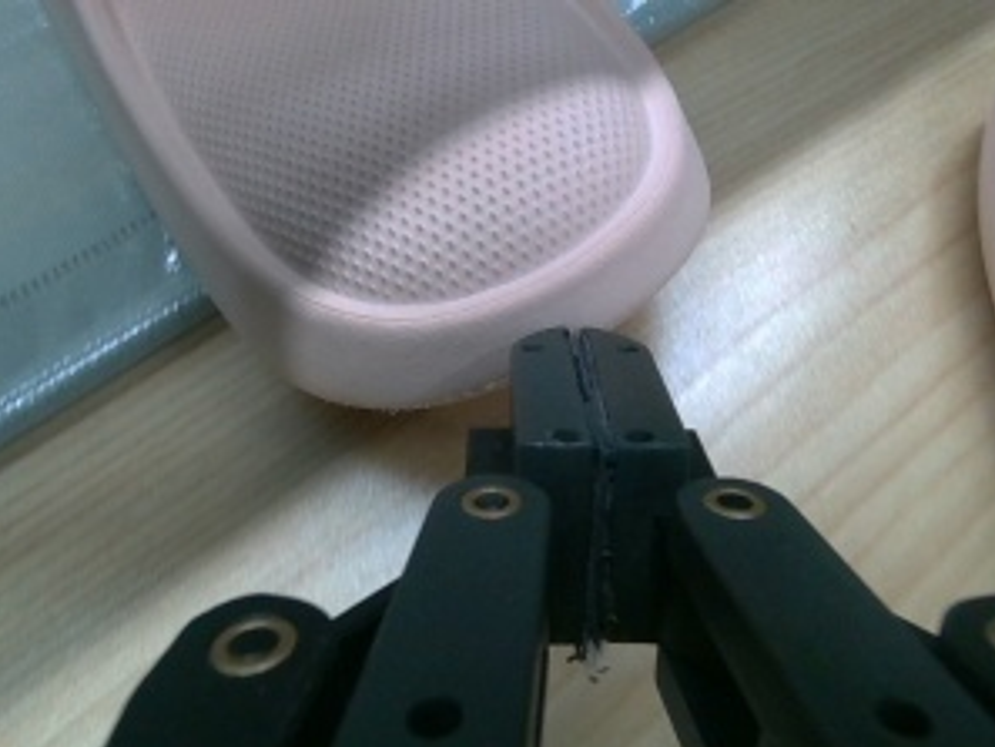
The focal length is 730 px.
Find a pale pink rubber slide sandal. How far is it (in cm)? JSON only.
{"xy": [470, 185], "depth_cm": 10.7}
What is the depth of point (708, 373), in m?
0.142
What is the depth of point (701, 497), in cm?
7.5
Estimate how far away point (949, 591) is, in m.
0.125
